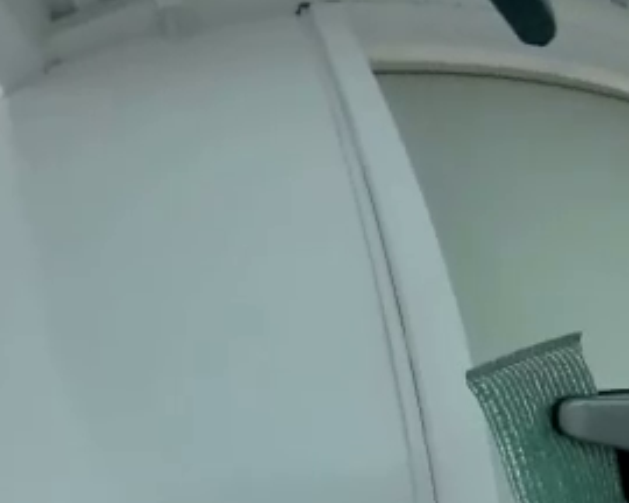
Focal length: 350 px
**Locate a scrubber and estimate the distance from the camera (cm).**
(550, 448), 17.8 cm

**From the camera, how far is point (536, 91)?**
132.1 cm

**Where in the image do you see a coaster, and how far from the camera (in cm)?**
No coaster in view, so I can't say.

